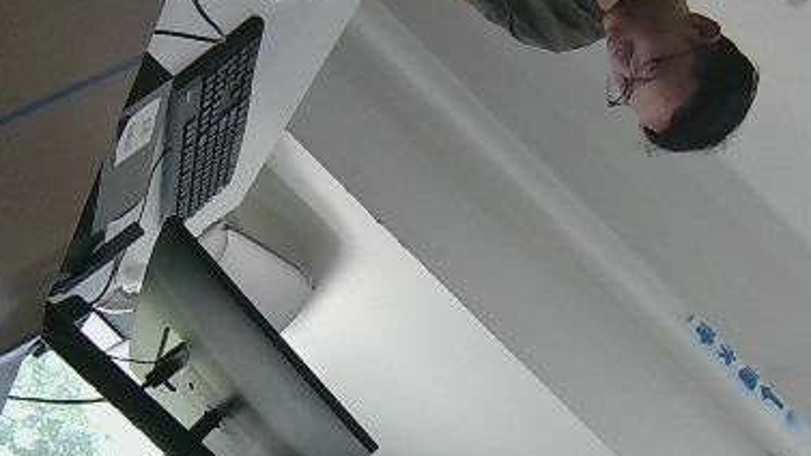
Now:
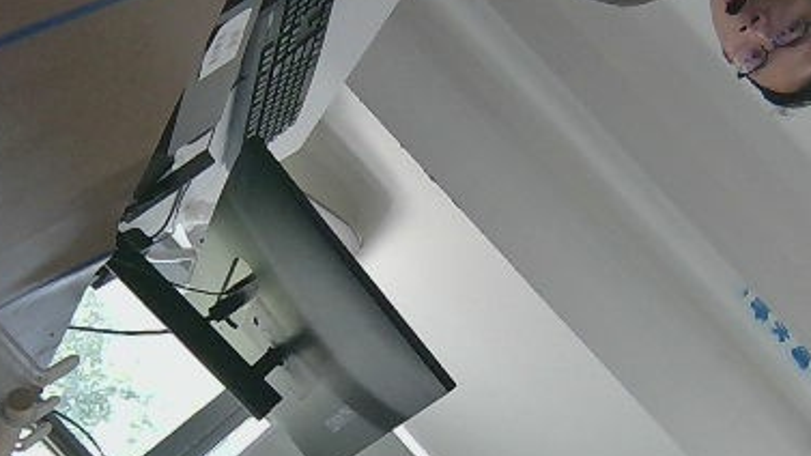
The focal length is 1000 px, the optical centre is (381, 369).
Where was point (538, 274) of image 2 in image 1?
[487, 310]
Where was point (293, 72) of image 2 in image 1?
[220, 139]
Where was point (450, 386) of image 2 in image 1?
[372, 447]
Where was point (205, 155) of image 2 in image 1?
[135, 227]
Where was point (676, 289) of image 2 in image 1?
[624, 317]
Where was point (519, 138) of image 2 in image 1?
[463, 177]
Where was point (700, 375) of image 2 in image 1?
[650, 401]
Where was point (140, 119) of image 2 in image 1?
[53, 213]
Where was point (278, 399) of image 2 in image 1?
out of view
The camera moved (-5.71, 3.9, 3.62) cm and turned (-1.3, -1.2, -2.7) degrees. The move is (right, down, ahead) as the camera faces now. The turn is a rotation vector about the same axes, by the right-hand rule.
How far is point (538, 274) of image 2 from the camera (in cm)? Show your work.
In image 1: (487, 310)
Lens distortion: small
With the camera's turn undone = (487, 310) rotated by (1.3, 1.2, 2.7) degrees = (512, 293)
Parallax in x = 512 - 538 = -26 px
Pixels from centre = 512 - 381 = 131 px
Depth = (focal length × move right - pixels from centre × move ahead) / parallax = (1000 × (-5.71) - 131 × 3.62) / (-26) = (-5710 - 474.22) / (-26) = -6184.22 / (-26) = 237.9 cm
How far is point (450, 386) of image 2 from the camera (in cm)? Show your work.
In image 1: (372, 447)
Lens distortion: small
With the camera's turn undone = (372, 447) rotated by (1.3, 1.2, 2.7) degrees = (390, 424)
Parallax in x = 390 - 450 = -60 px
Pixels from centre = 390 - 381 = 9 px
Depth = (focal length × move right - pixels from centre × move ahead) / parallax = (1000 × (-5.71) - 9 × 3.62) / (-60) = (-5710 - 32.58) / (-60) = -5742.58 / (-60) = 95.7 cm
